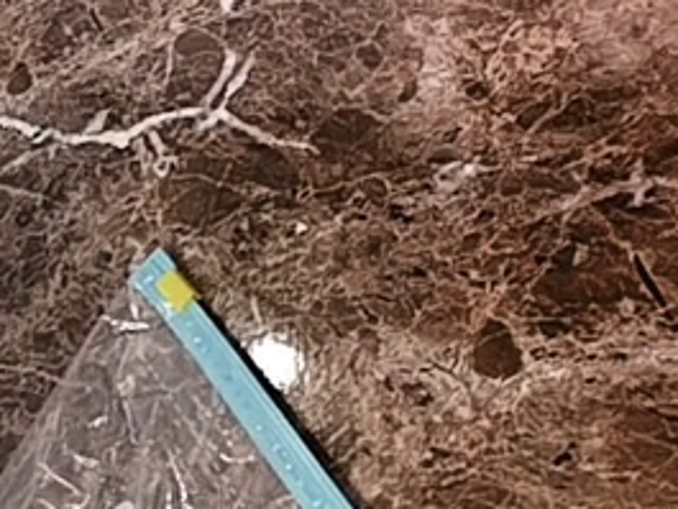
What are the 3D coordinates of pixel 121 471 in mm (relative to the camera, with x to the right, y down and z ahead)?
(-78, 80, 306)

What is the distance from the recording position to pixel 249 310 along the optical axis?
0.969 feet

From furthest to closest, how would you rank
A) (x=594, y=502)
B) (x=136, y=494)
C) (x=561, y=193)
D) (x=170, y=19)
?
1. (x=170, y=19)
2. (x=136, y=494)
3. (x=561, y=193)
4. (x=594, y=502)

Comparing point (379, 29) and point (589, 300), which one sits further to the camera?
point (379, 29)

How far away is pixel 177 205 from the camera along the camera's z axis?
0.318m

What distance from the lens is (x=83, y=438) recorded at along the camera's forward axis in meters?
0.317

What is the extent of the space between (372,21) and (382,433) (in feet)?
0.448

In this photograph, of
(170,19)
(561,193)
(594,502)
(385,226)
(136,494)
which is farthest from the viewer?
(170,19)

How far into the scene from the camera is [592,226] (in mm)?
248

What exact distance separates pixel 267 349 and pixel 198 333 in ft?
0.087

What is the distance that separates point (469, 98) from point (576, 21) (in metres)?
0.042

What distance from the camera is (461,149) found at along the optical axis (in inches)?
10.67

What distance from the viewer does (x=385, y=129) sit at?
284mm

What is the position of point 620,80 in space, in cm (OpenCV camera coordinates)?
(8.5, -5.1, 25.1)

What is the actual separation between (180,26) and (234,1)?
0.026 meters

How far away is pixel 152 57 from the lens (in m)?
0.338

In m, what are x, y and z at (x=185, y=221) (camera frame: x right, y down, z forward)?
(-0.056, -0.012, 0.315)

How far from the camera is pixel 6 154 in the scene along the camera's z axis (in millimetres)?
368

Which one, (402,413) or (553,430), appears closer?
(553,430)

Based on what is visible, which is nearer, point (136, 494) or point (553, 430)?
point (553, 430)

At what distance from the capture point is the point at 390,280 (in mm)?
273

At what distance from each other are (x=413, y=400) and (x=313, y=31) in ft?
0.434
